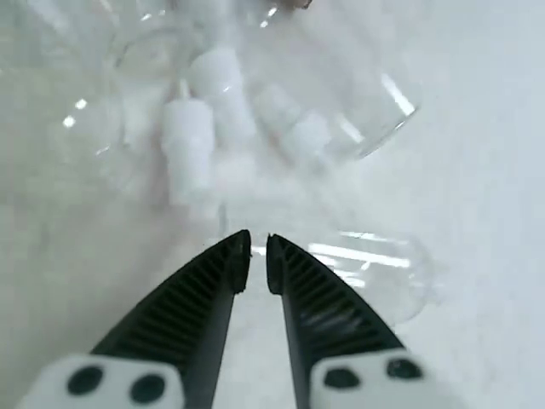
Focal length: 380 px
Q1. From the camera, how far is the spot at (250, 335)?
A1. Approximately 17.3 cm

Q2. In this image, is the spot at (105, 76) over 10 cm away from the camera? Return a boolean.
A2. True

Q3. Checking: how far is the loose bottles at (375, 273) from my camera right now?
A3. Approximately 20.7 cm

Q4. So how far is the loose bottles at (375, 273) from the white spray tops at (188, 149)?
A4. Approximately 11.6 cm

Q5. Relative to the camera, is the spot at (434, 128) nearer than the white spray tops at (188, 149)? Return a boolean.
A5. False

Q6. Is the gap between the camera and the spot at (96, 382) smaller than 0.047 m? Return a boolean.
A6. False

